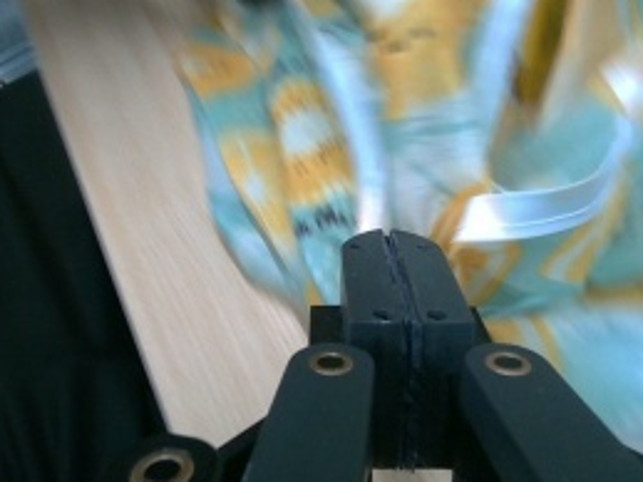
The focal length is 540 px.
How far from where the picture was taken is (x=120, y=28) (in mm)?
241

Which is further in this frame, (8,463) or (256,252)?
(8,463)

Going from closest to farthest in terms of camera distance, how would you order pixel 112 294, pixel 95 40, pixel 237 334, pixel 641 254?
1. pixel 641 254
2. pixel 237 334
3. pixel 95 40
4. pixel 112 294

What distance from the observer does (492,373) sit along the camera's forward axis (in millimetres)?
67

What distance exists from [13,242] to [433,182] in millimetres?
242

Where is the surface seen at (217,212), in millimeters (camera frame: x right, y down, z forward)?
(-34, -9, 177)

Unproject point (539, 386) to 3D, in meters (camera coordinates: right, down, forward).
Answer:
(0.026, 0.018, 0.064)

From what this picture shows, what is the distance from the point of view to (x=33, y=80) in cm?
34.4

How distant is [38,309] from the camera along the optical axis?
0.265m

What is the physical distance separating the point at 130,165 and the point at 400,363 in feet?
0.514

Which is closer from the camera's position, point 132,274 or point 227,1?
point 132,274

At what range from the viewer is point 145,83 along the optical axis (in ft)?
0.727

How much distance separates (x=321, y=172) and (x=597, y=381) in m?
0.091

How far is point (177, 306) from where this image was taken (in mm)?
173

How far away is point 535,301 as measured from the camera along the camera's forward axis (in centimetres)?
12.3

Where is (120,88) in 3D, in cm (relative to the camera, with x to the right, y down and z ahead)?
(-8.2, -6.3, 22.4)

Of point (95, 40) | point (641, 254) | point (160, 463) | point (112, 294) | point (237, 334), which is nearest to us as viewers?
point (160, 463)

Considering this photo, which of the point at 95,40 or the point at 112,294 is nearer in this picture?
the point at 95,40

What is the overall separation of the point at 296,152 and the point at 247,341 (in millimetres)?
59

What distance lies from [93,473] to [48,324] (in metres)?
0.075

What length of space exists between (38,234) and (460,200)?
24.2 cm

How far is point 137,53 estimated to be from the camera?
231mm

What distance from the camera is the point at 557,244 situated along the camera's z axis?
4.57 inches
